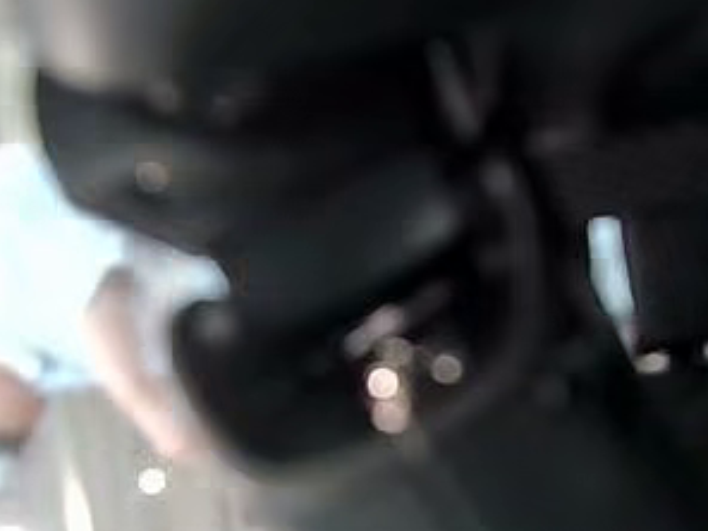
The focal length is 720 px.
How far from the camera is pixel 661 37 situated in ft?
0.19

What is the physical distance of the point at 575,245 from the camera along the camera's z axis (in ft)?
0.22

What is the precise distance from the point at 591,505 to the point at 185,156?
0.05m

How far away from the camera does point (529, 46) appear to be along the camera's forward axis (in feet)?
0.20

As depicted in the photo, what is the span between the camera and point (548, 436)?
2.46 inches

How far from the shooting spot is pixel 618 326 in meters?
0.07

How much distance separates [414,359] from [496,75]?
0.087ft

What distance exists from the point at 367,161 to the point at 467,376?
0.070ft

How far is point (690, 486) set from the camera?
0.218ft

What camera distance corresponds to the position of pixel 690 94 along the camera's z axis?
6.1 cm

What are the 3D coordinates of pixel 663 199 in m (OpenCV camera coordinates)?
(0.032, -0.007, 0.072)

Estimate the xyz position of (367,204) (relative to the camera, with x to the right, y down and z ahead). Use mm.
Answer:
(1, -5, 67)

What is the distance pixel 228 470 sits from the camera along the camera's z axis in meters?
0.07

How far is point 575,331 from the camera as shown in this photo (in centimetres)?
6.4

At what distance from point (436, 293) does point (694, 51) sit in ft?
0.10

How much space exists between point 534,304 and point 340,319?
0.02 m

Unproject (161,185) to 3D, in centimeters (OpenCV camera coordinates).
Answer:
(-1.7, -0.7, 6.9)
